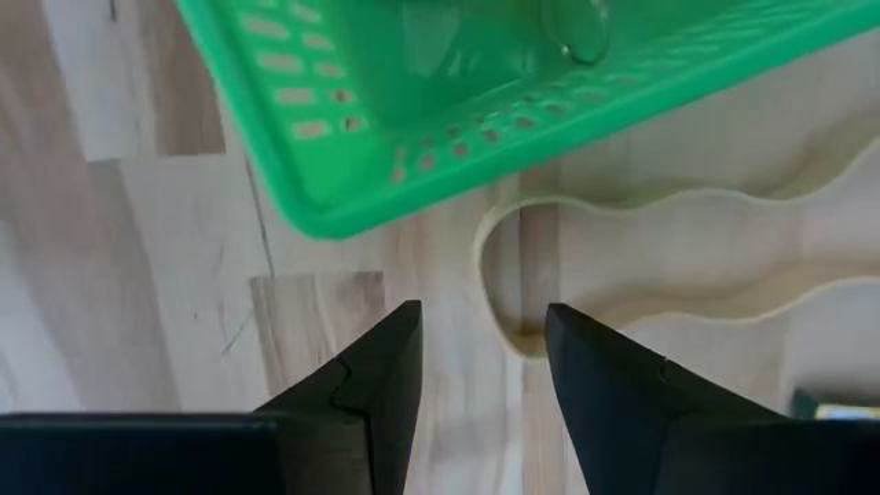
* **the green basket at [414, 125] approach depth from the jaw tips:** 3.6 centimeters
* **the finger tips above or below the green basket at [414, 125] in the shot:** Below
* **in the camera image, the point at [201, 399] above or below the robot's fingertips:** Below
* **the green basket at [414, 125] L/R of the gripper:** Left
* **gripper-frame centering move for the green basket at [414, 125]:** Left by 1.8 centimeters, up by 4.5 centimeters
